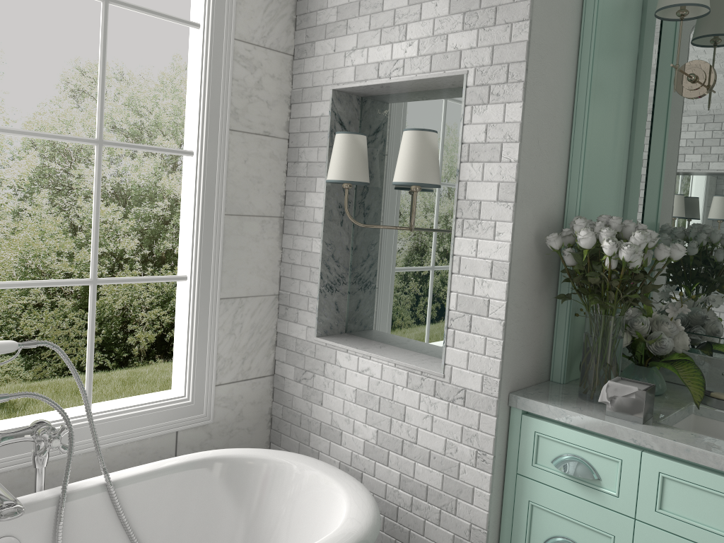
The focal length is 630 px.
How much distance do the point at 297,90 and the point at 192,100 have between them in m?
0.50

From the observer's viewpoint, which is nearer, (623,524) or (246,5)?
(623,524)

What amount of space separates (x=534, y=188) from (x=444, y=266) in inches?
20.3

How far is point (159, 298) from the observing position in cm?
811

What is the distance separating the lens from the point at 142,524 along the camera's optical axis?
2.21 m

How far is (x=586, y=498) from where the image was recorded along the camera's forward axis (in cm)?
200

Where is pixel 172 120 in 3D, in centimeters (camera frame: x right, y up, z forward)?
(-242, 159, 800)

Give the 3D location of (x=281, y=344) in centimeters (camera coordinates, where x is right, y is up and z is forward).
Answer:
(-38, -47, 295)

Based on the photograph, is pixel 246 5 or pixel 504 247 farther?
pixel 246 5

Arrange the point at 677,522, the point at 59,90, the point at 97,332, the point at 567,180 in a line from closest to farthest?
the point at 677,522 → the point at 567,180 → the point at 59,90 → the point at 97,332

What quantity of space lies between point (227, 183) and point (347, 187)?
534 mm

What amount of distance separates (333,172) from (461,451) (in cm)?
117

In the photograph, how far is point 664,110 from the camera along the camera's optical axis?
252cm

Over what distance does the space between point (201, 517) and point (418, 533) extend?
2.69ft

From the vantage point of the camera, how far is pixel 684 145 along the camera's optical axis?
2.47 m

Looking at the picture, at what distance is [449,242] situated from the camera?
250cm

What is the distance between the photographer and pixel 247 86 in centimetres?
272

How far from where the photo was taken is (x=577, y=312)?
2.39 m

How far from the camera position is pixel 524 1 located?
2074 millimetres

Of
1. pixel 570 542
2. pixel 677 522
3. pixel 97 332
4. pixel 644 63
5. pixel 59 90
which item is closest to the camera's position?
pixel 677 522

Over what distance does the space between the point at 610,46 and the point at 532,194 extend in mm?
709

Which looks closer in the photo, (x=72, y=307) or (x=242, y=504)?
(x=242, y=504)

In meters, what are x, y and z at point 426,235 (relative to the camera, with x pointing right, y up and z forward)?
(0.27, 0.04, 2.58)
